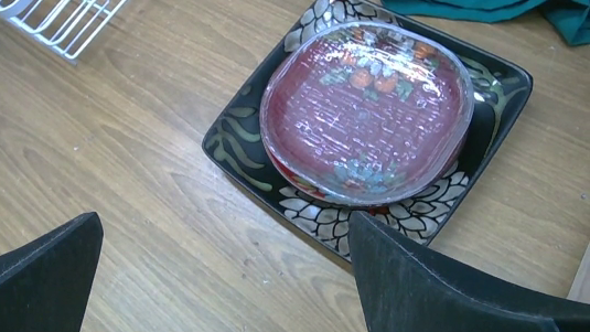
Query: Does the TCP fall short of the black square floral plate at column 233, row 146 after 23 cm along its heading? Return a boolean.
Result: False
